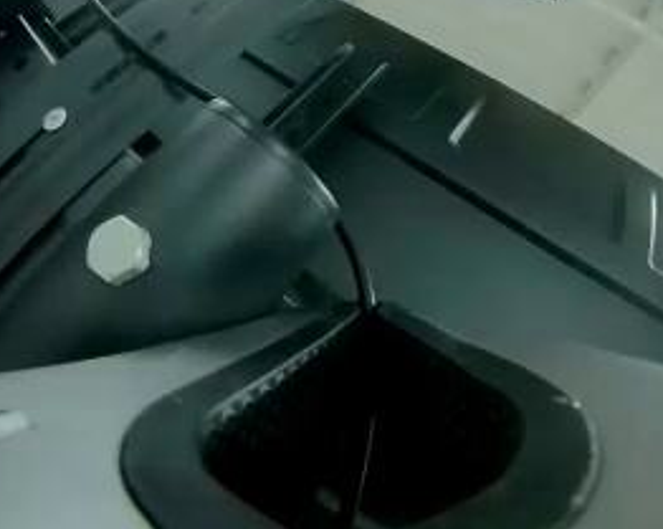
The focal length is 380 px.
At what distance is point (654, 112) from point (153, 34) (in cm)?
171.8

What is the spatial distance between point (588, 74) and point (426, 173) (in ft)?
5.48

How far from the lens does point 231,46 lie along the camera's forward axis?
0.472 feet

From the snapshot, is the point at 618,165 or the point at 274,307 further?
the point at 618,165

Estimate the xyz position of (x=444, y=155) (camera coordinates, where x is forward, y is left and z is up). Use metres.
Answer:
(0.227, -0.071, 0.066)

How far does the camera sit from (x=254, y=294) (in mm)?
108

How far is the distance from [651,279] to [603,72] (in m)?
1.59

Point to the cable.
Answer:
[142, 64]

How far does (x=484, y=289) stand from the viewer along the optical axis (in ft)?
0.67

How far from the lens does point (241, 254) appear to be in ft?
0.27

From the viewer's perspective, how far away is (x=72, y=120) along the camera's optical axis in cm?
13.8

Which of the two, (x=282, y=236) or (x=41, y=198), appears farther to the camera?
(x=41, y=198)

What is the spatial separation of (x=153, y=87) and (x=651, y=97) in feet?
5.45

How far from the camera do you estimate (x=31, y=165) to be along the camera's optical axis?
0.13 meters

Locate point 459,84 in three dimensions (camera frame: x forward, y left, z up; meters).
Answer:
(0.255, -0.098, 0.132)

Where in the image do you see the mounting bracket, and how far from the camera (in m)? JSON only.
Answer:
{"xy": [61, 137], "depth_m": 0.136}

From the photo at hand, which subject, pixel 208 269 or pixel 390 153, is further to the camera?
pixel 390 153

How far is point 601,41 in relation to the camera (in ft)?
3.67

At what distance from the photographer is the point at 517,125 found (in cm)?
24.2
